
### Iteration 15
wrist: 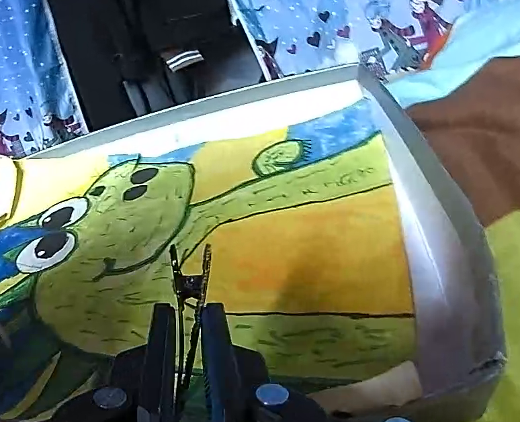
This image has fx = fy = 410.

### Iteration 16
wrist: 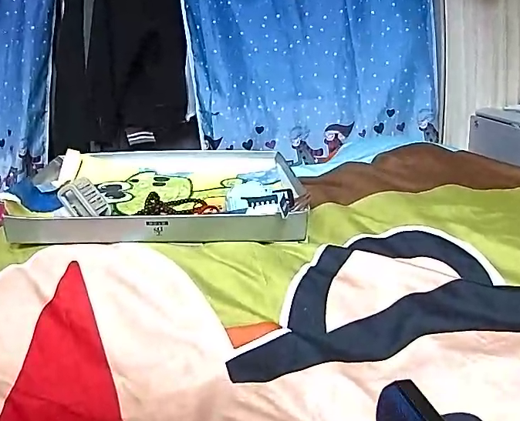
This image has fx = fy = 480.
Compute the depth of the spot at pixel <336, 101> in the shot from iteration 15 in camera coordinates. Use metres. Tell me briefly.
Roughly 0.289 metres.
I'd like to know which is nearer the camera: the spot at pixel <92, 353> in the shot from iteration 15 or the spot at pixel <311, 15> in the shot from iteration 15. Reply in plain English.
Looks like the spot at pixel <92, 353> in the shot from iteration 15.
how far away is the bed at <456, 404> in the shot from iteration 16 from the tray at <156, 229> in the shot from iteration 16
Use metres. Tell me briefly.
approx 0.346 metres
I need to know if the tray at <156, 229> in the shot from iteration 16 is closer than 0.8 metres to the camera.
yes
